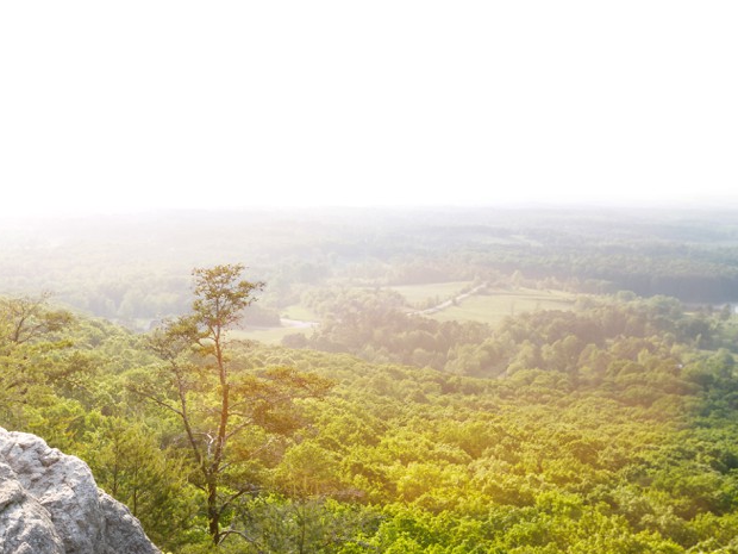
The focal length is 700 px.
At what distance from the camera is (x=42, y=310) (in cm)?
2563

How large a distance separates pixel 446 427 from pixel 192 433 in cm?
5438

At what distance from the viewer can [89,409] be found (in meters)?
28.0

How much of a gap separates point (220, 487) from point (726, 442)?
7111cm

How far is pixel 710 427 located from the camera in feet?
285

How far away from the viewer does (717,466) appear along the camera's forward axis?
235ft

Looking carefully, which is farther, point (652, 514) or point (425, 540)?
point (652, 514)

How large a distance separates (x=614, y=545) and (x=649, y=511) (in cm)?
1453

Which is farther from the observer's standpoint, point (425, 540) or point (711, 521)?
point (711, 521)

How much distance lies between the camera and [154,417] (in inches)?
1010

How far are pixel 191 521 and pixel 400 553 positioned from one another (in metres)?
18.0

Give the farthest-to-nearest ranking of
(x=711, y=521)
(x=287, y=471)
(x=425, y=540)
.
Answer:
(x=711, y=521), (x=425, y=540), (x=287, y=471)

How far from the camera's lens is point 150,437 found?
62.5 feet

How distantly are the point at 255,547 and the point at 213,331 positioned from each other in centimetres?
575

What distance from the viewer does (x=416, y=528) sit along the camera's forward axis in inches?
1653

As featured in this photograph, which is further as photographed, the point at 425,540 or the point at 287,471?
the point at 425,540

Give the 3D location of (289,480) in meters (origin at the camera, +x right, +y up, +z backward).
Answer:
(-3.06, -7.00, -24.12)

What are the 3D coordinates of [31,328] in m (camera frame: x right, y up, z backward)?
(-13.13, -1.97, -25.14)

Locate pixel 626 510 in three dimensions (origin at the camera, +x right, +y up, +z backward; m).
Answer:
(17.90, -17.07, -55.22)

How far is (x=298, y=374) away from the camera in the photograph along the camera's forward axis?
67.8 feet

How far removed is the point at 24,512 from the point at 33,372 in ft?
48.7

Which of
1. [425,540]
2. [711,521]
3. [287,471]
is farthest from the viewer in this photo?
[711,521]

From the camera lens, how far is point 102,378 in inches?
1098
